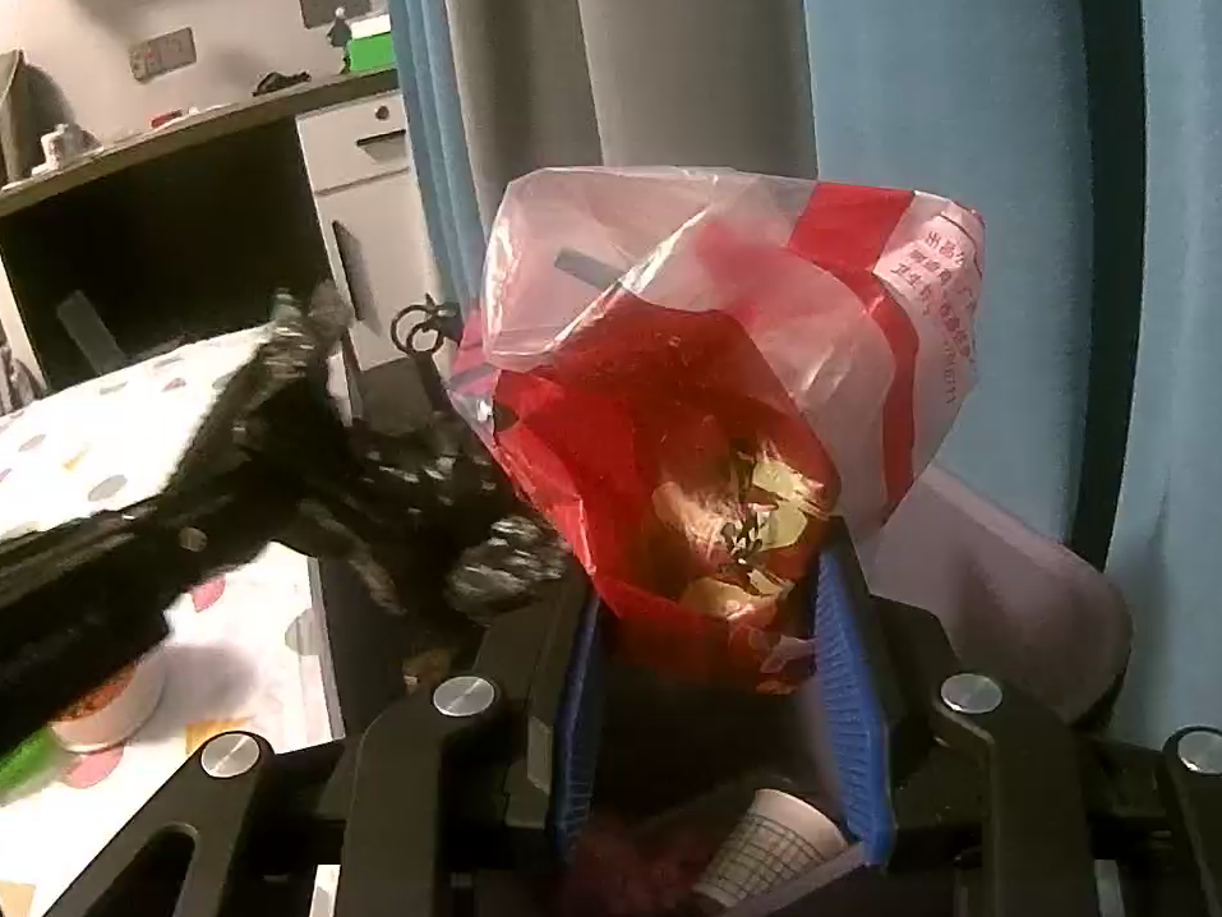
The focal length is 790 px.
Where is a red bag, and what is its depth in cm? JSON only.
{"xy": [699, 365], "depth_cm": 11.2}
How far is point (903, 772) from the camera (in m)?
0.068
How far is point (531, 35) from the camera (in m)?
0.412
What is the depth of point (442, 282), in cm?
139.2
